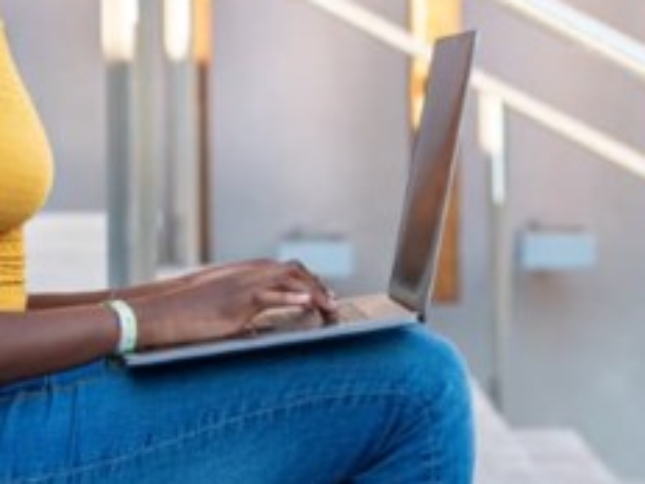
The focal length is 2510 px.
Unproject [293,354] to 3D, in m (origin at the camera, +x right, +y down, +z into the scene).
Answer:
(-0.02, 0.08, 1.70)

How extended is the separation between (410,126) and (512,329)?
1.74 feet

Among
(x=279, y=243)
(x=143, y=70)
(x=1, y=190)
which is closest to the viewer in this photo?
(x=1, y=190)

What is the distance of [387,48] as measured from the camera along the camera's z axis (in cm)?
562

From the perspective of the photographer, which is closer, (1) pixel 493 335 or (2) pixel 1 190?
(2) pixel 1 190

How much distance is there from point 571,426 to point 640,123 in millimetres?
718

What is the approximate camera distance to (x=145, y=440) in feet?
5.46

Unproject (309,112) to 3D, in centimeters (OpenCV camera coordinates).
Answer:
(-3, -29, 563)

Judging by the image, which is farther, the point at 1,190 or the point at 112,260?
the point at 112,260

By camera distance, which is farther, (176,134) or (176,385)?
(176,134)

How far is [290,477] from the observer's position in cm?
171

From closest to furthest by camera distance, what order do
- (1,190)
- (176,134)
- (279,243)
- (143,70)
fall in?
(1,190)
(143,70)
(176,134)
(279,243)

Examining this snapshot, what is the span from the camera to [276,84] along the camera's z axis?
5620 millimetres

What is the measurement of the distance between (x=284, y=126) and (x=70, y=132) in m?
0.47

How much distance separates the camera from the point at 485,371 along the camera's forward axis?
5.63 m

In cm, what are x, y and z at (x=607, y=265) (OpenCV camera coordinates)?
(66, 5, 578)

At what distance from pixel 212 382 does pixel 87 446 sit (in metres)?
0.09

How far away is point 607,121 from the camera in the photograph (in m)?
5.66

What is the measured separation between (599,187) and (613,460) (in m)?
0.64

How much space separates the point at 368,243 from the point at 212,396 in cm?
399

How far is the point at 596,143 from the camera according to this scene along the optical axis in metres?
4.52

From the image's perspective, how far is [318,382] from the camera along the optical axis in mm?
1689

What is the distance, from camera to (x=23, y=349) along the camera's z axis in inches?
64.8
